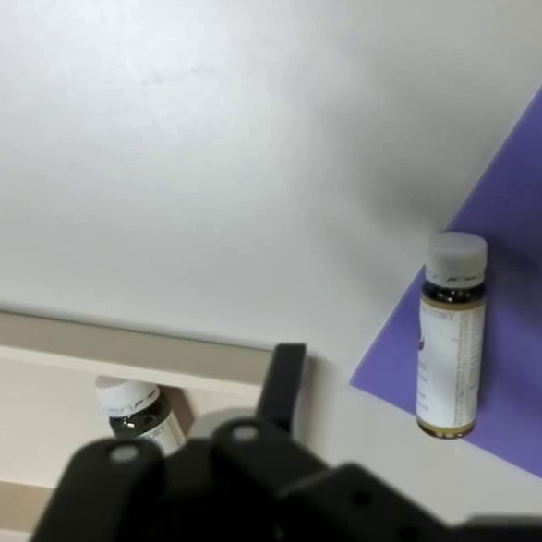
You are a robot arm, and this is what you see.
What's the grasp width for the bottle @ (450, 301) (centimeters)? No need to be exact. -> about 2 centimeters
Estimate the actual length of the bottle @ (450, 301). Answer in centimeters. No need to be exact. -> about 8 centimeters
